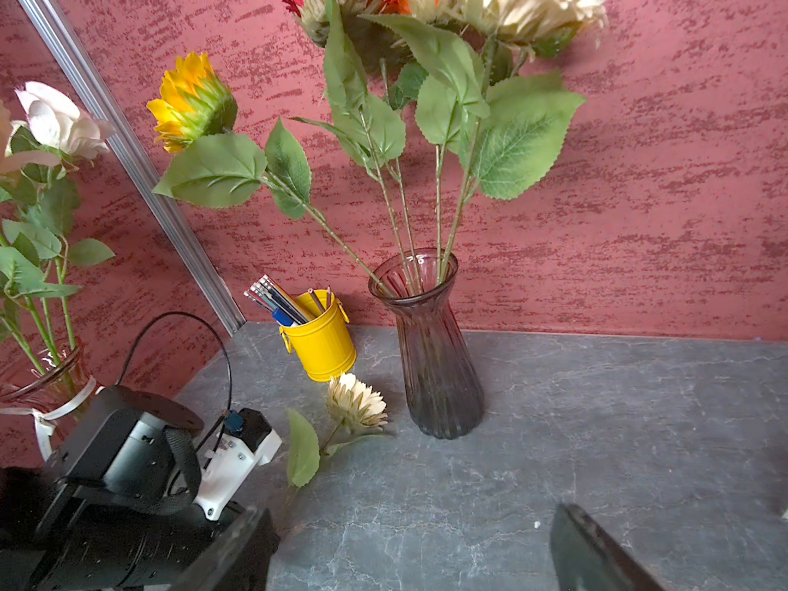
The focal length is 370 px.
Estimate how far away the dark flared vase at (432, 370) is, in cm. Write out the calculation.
Actual span ≈ 21.9 cm
Edges: (409, 255), (446, 438)
Span in the image = √((446 - 409)² + (438 - 255)²) = 187 px
Depth = focal length · actual span / span in the image = 370 · 21.9 / 187 = 43.3 cm
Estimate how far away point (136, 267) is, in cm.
69.4
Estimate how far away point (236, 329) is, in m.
0.87
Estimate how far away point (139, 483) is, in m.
0.26
